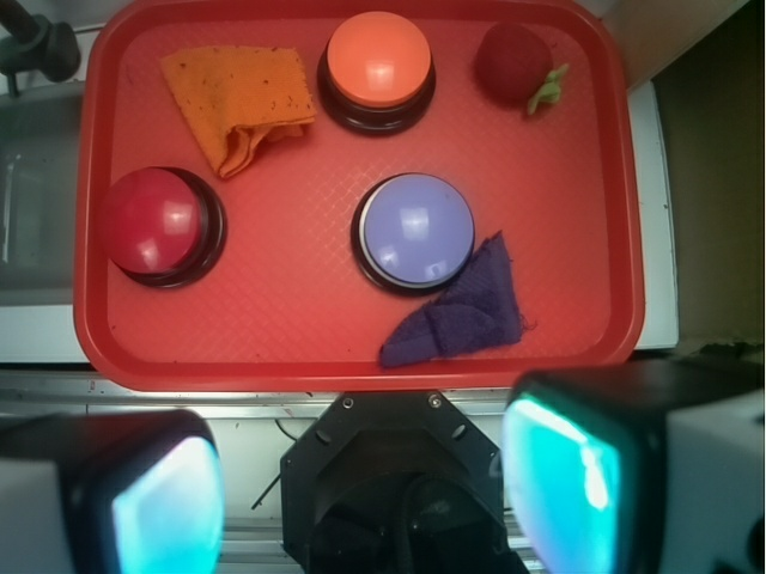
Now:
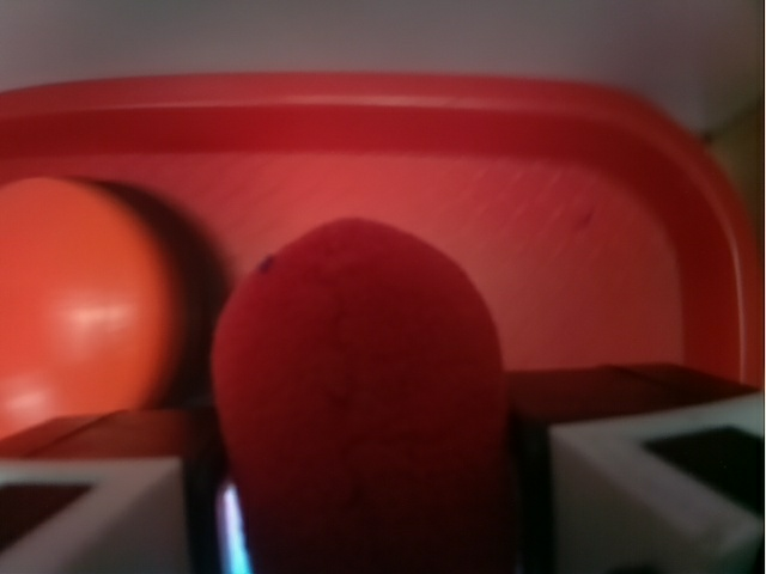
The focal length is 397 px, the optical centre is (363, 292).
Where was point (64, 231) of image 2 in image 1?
[369, 37]
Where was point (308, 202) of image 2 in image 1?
[437, 40]
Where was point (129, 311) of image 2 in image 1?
[399, 63]
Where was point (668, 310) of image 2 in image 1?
[585, 80]
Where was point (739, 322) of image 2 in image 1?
[611, 76]
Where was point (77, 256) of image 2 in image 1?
[377, 45]
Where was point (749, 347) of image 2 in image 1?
[617, 84]
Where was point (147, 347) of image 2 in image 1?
[405, 77]
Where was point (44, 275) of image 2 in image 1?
[364, 52]
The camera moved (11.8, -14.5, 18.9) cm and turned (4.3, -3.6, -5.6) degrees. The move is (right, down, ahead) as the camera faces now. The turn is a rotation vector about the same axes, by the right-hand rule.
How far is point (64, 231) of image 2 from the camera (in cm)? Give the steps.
Match in image 1: (369, 37)
Lens distortion: too large to triangulate
Estimated depth ≈ 9.9 cm
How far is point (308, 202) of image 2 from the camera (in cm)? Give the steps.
Match in image 1: (437, 40)
Lens distortion: too large to triangulate
Estimated depth ≈ 13.5 cm
